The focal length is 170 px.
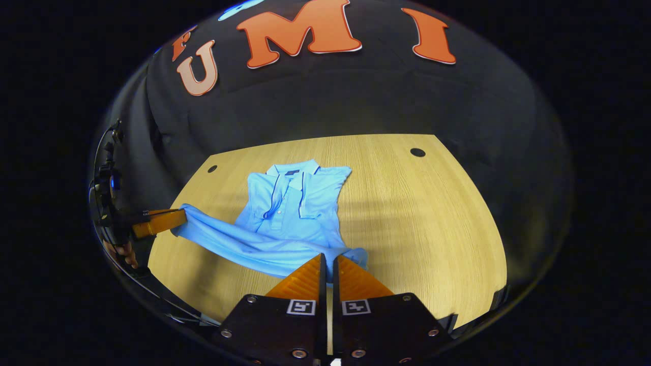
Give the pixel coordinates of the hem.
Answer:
(239, 243)

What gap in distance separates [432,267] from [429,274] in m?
0.016

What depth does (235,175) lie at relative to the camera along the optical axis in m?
0.511

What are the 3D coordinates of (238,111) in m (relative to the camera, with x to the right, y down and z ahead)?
(-0.337, -0.334, 0.493)

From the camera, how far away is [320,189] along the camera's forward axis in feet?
1.251

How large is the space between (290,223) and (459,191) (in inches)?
16.55

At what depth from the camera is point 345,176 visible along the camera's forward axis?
15.75 inches

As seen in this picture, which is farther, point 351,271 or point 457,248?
point 457,248

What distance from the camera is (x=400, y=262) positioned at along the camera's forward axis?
23.3cm

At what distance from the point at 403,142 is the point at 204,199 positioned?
73.0cm

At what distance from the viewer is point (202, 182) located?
51.8 centimetres

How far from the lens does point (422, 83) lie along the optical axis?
33.4 centimetres

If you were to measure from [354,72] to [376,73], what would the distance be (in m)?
0.065

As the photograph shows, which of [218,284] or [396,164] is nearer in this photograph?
[218,284]

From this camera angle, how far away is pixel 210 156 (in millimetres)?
694

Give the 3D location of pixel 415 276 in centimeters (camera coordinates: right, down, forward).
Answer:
(14.9, 17.0, 20.6)

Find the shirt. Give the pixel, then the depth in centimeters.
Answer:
(295, 203), 36.7 centimeters

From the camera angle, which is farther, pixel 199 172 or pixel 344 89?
pixel 199 172

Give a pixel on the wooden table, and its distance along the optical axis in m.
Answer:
(422, 218), 0.288 m

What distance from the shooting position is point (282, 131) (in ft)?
1.926
